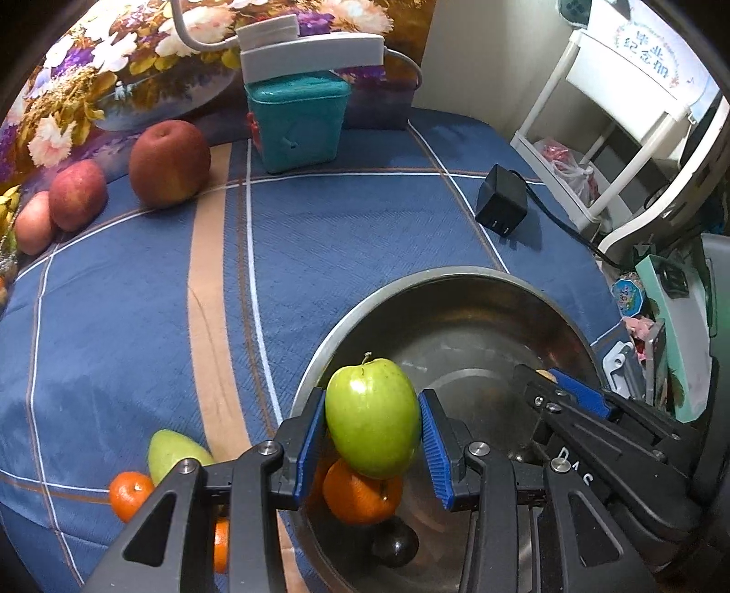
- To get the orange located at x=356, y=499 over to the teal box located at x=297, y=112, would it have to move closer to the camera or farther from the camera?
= farther
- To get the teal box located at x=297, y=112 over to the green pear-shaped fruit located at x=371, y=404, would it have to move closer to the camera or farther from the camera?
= closer
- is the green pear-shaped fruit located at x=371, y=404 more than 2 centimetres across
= Yep
